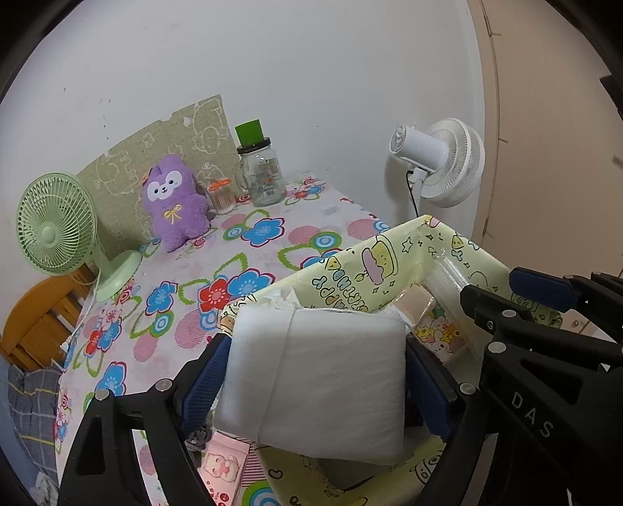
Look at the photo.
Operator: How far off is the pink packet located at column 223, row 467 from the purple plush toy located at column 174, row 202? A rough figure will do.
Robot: 475 millimetres
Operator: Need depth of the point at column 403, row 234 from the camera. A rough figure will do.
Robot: 191 millimetres
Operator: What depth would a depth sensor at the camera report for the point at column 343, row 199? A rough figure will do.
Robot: 456 millimetres
